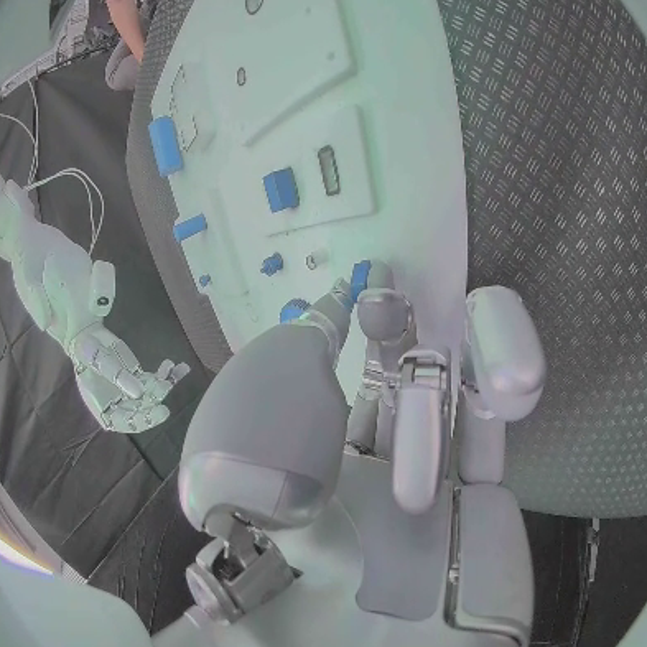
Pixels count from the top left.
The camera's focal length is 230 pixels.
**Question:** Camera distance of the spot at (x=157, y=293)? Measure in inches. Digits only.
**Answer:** 37.9

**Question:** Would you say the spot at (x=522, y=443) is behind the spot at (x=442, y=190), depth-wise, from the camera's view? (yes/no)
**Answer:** Yes

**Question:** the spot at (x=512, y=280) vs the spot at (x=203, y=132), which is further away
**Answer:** spot at (x=203, y=132)

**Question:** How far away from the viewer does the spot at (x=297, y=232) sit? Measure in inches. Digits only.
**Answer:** 6.9

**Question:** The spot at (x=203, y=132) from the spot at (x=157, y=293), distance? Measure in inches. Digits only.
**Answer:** 42.7

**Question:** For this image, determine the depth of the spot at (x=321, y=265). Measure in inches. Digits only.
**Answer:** 6.9

